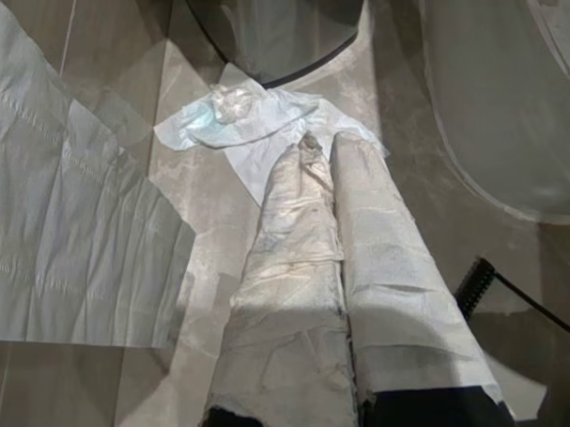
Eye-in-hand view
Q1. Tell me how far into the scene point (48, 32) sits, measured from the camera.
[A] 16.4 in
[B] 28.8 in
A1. A

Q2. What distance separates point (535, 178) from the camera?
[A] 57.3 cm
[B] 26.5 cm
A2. A

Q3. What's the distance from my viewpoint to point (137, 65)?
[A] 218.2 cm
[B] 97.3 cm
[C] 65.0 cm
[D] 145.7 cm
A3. C

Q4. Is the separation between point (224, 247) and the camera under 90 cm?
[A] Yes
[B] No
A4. A

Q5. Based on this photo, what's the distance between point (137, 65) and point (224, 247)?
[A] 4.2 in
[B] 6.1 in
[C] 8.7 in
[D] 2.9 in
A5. C

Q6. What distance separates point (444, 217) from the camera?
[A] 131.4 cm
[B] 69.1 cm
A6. B

